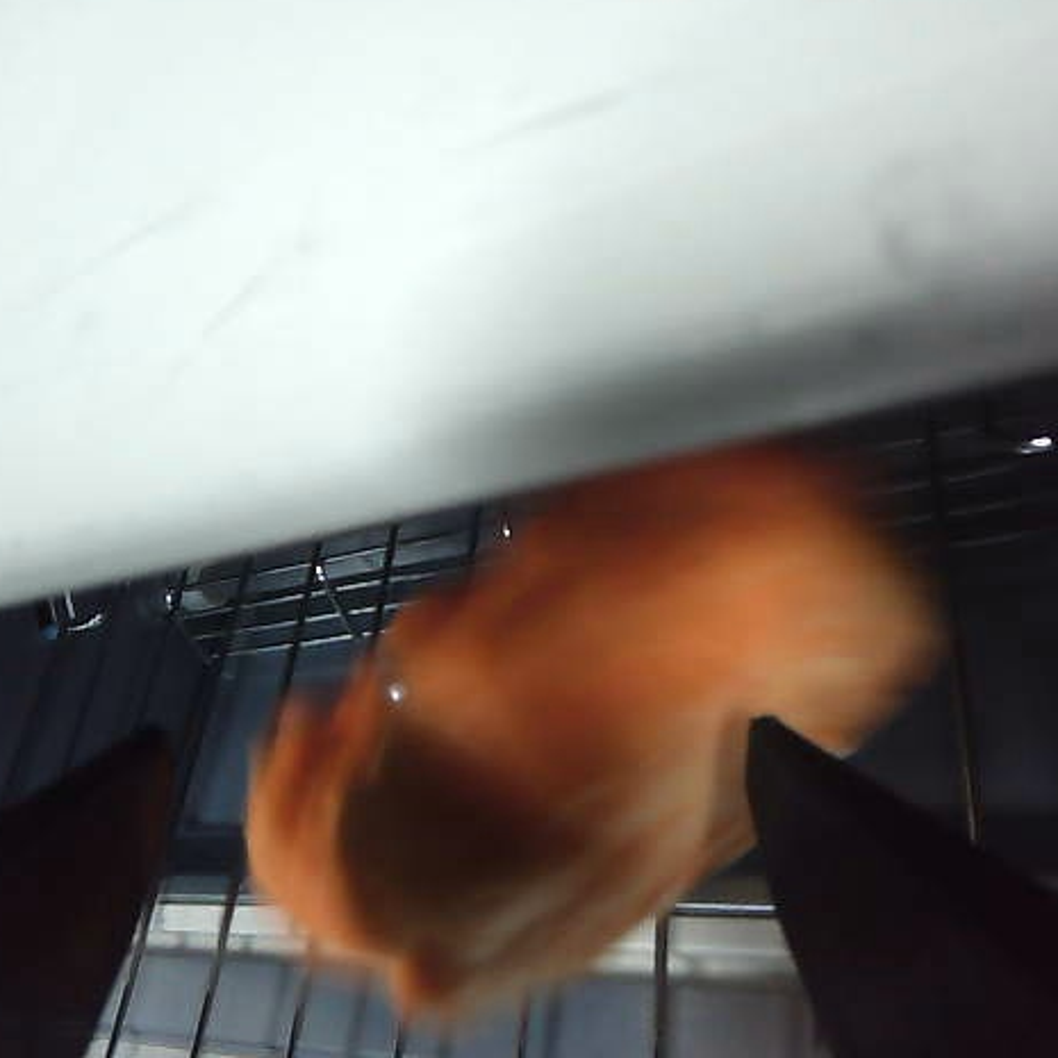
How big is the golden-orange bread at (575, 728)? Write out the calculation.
True size ≈ 9.2 cm
Opposite edges: (312, 936), (854, 509)
Apparent size = sqrt((854 - 312)^2 + (936 - 509)^2) = 690 px
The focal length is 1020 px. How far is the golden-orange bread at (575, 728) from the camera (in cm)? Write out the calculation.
Distance from the camera = focal length * true size / apparent size = 1020 * 9.2 / 690 = 13.6 cm
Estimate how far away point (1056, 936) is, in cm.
7.5
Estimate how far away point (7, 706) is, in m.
0.276
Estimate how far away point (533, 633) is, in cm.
13.6
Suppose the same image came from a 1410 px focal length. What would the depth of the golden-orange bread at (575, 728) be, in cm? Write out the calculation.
Distance from the camera = focal length * true size / apparent size = 1410 * 9.2 / 690 = 18.8 cm
